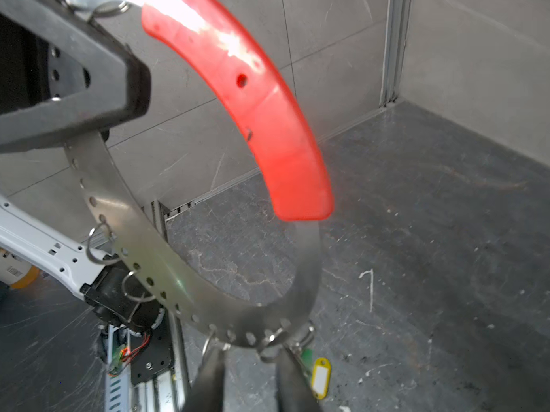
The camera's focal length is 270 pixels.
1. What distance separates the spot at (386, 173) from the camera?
Around 23.4 inches.
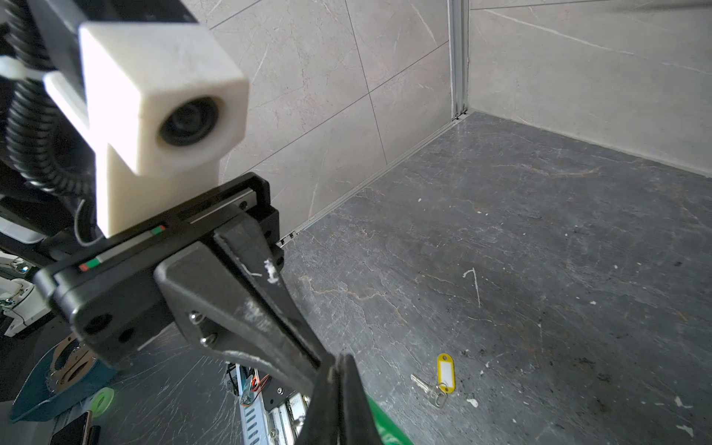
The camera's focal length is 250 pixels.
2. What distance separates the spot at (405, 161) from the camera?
Around 27.9 inches.
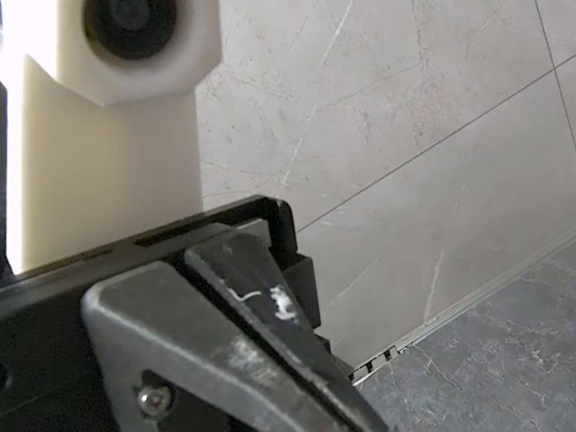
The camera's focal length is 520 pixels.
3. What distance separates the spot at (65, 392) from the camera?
Around 5.4 inches.
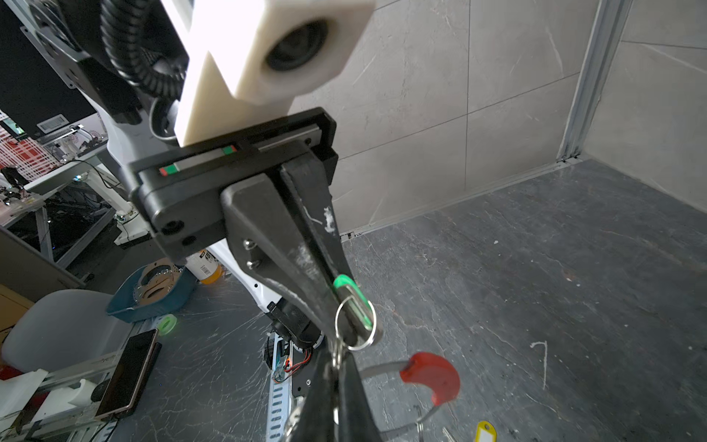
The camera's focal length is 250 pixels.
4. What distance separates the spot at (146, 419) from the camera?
Around 19.4 inches.
